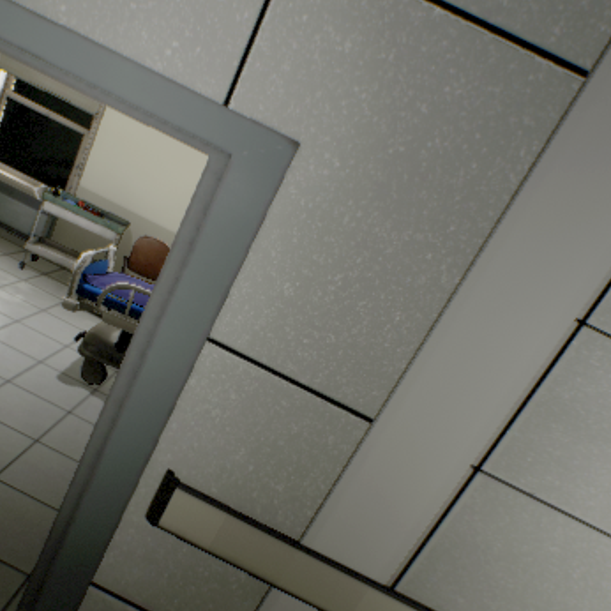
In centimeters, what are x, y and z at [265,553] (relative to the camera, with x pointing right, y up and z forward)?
(-13, -79, 171)

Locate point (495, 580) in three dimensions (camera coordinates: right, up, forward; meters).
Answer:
(0.57, -0.85, 1.75)

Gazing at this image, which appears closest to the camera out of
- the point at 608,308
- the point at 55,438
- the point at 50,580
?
the point at 608,308

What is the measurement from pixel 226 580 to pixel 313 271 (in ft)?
3.50

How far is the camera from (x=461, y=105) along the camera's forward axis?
1525mm

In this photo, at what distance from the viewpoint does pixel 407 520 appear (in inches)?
66.9

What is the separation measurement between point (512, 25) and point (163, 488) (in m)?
1.54

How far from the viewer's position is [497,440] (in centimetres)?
167

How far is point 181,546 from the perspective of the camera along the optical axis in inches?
69.8

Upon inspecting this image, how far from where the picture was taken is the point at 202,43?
1.50 meters

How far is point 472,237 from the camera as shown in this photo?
158cm

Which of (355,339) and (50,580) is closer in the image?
(355,339)

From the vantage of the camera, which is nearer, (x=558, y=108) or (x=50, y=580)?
(x=558, y=108)

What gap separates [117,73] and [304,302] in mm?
781

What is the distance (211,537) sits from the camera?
1707mm

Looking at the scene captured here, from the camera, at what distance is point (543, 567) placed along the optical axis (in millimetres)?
1742

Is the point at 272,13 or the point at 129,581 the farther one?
the point at 129,581

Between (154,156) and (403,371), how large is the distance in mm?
5523

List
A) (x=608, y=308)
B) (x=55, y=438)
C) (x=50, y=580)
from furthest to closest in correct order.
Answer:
(x=55, y=438)
(x=50, y=580)
(x=608, y=308)

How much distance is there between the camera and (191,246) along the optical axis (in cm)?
158

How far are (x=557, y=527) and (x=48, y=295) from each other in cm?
527

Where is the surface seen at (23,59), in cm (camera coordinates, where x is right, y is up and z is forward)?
(-76, 66, 150)

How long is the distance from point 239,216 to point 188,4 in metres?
0.54
